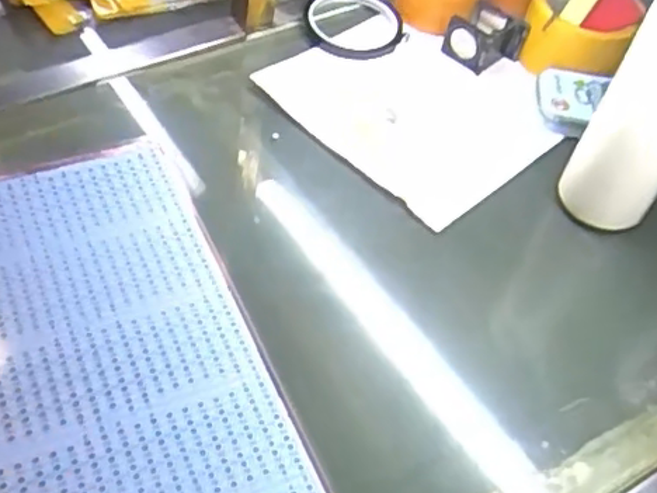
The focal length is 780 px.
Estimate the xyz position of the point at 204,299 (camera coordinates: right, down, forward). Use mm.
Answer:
(-84, 36, 524)

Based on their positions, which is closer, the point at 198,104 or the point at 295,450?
the point at 295,450

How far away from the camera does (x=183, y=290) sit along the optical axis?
52.7 centimetres

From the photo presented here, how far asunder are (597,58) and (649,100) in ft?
0.671

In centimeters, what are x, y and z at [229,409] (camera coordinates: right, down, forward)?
(-6.1, 10.0, 47.7)

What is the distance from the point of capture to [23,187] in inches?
22.16

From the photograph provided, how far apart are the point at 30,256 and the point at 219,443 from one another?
189mm

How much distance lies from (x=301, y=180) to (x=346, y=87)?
0.127m

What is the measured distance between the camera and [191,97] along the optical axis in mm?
671

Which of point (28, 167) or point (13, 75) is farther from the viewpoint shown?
point (13, 75)

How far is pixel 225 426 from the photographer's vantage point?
46.9 centimetres

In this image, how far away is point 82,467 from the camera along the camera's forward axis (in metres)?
0.439

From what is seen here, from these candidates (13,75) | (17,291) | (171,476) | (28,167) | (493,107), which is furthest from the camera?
(493,107)

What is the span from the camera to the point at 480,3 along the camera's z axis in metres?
0.752

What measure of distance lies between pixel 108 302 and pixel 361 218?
20.8cm

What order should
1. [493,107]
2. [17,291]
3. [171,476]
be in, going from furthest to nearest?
[493,107] → [17,291] → [171,476]

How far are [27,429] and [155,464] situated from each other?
0.079 m

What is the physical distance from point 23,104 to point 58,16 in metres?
0.109

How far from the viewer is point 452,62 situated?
73.2cm

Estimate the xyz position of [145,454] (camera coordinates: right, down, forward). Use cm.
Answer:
(-10.7, 12.2, 45.0)

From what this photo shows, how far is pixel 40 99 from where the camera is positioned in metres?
0.633

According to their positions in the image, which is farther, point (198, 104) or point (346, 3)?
point (346, 3)

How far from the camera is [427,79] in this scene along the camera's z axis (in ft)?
2.409
